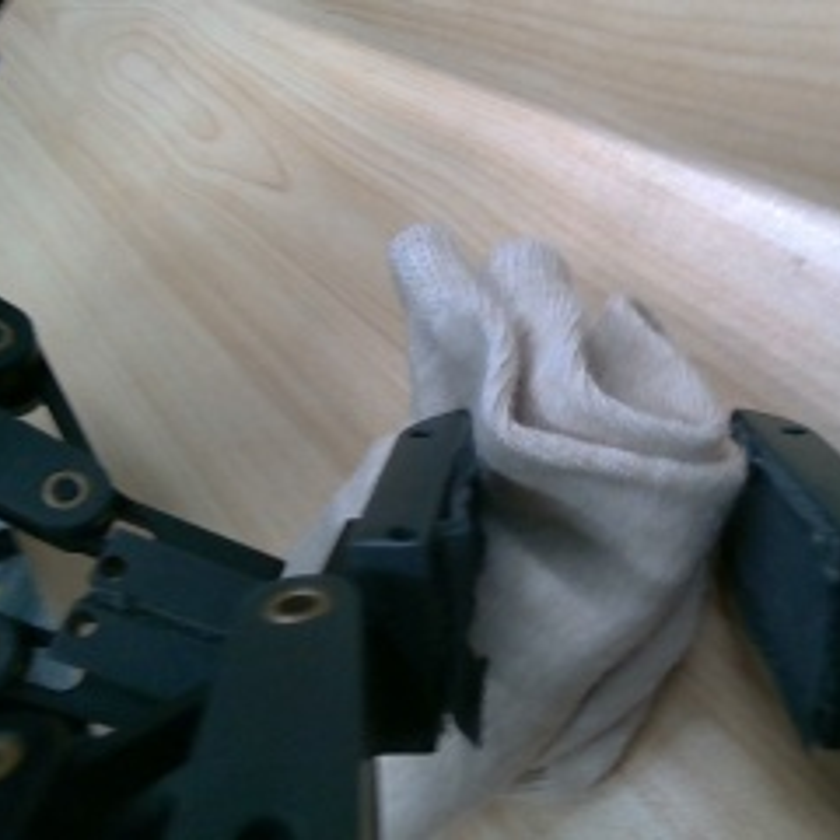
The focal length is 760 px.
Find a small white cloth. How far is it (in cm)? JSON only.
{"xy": [610, 456], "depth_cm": 7.8}
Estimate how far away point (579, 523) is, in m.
0.080
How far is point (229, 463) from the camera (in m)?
0.175
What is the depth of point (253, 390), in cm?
17.9
